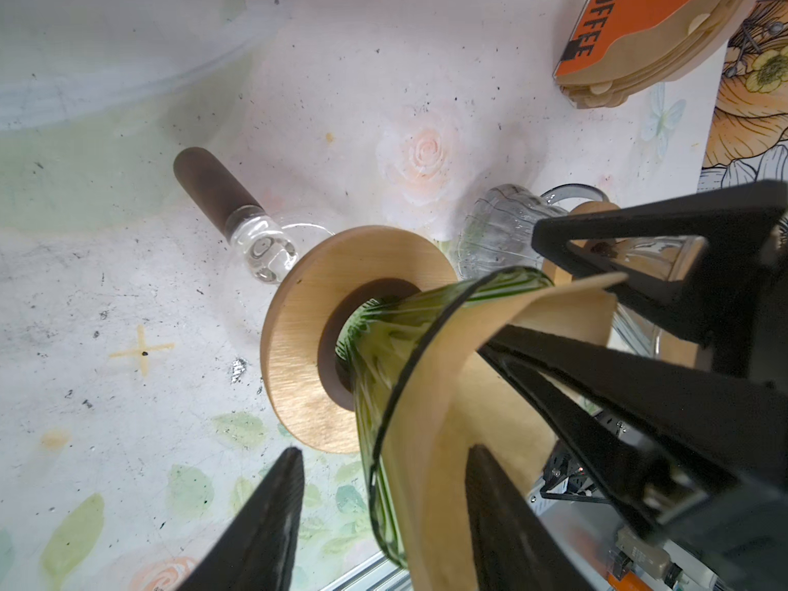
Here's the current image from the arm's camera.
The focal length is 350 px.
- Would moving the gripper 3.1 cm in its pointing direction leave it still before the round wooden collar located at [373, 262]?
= Yes.
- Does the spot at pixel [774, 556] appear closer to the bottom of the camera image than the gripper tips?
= Yes.
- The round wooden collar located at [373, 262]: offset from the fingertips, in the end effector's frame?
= Left by 0.4 cm, up by 2.5 cm, forward by 7.1 cm.
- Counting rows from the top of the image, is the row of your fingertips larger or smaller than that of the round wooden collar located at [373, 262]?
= Larger.
